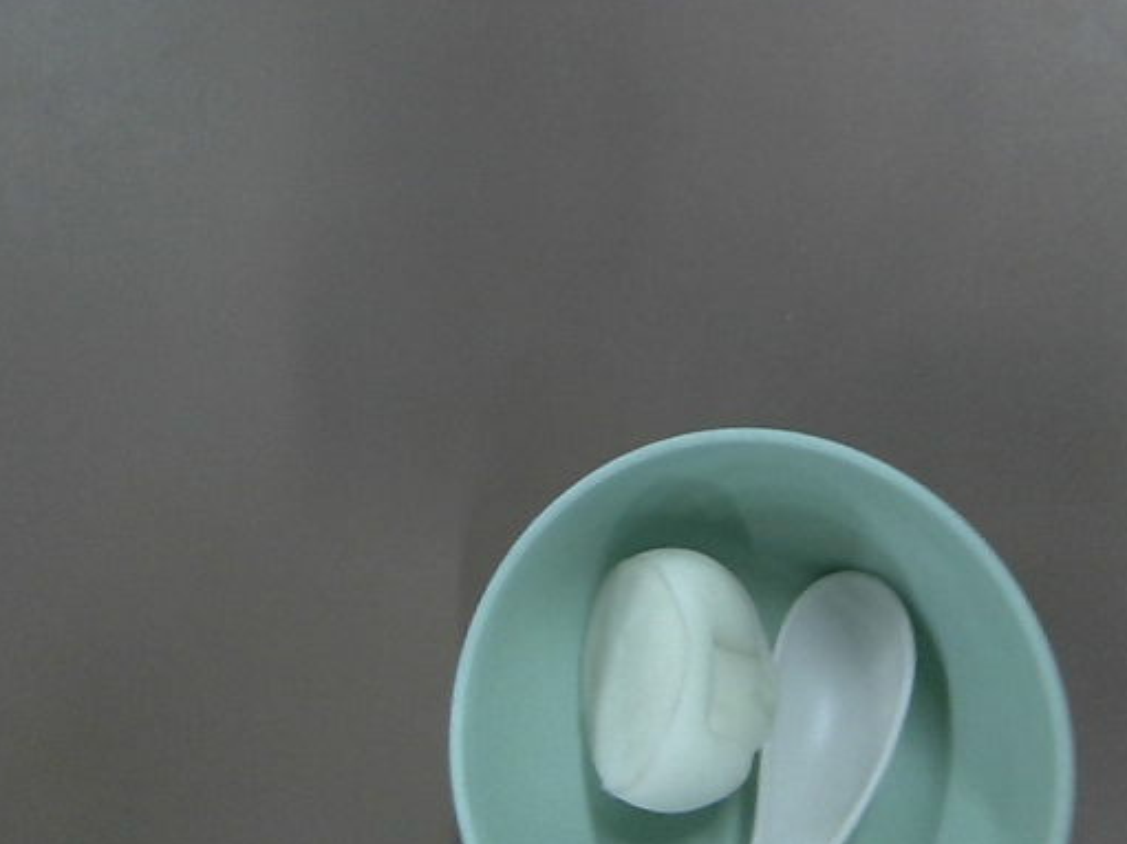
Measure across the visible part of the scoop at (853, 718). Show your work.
Physical size ≈ 3.1 cm
Edge pixels: (778, 709), (900, 725)
Size in the image = √((900 − 778)² + (725 − 709)²) = 123 px
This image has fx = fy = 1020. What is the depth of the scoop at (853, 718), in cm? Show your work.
Distance from the camera = focal length × physical size ÷ size in the image = 1020 × 3.1 ÷ 123 = 25.7 cm
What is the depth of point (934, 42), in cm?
29.9
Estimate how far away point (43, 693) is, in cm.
32.2
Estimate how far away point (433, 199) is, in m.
0.326
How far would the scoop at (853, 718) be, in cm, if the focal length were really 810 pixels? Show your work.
Distance from the camera = focal length × physical size ÷ size in the image = 810 × 3.1 ÷ 123 = 20.4 cm
